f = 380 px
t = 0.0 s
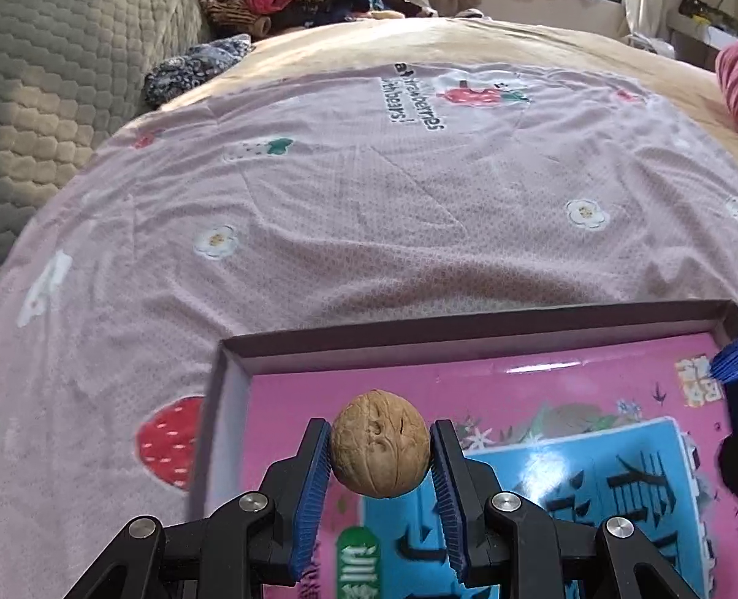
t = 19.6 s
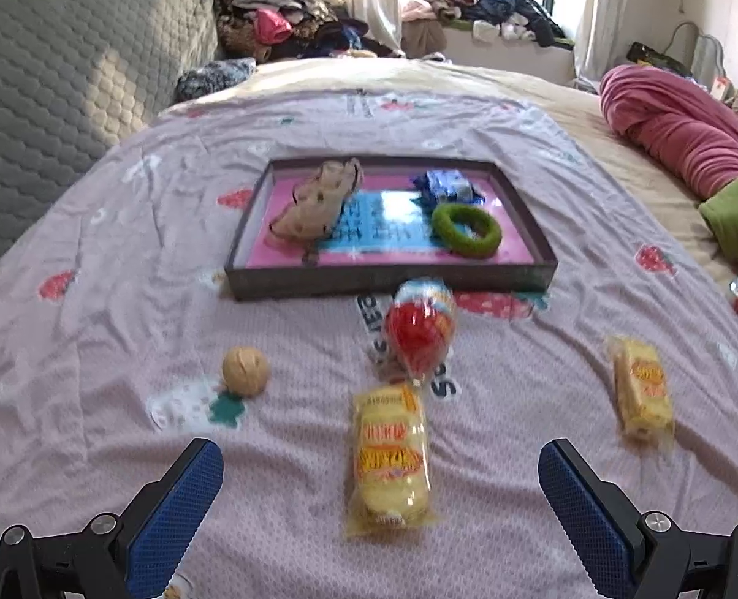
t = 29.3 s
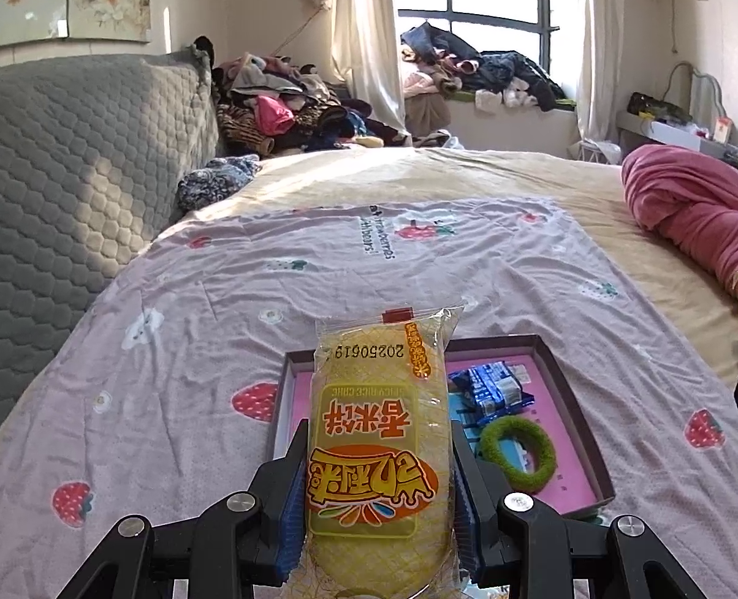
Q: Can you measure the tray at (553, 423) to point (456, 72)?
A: 274.2 cm or so.
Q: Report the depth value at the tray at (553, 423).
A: Looks like 34.7 cm.
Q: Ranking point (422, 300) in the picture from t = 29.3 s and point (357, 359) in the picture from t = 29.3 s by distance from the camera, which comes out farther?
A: The farther one is point (422, 300) in the picture from t = 29.3 s.
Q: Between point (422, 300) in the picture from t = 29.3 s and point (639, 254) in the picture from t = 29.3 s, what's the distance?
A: Estimated: 53.5 cm.
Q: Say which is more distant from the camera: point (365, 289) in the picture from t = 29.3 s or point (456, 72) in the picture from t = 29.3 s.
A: That's point (456, 72) in the picture from t = 29.3 s.
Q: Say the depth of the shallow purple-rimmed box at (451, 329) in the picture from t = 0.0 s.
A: 17.8 cm, roughly.
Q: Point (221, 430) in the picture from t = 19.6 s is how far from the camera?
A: About 22.3 cm.
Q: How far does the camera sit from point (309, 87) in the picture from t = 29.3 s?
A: 173.2 cm, roughly.
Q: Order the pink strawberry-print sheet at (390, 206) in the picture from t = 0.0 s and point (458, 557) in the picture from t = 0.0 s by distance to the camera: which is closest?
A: It looks like point (458, 557) in the picture from t = 0.0 s is nearer.
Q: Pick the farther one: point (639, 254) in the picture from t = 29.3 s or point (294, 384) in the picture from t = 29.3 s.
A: Point (639, 254) in the picture from t = 29.3 s, I'd say.
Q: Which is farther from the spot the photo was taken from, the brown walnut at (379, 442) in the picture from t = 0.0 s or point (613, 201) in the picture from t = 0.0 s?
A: Point (613, 201) in the picture from t = 0.0 s, I'd say.
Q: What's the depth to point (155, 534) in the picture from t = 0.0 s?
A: Somewhere near 6.0 cm.
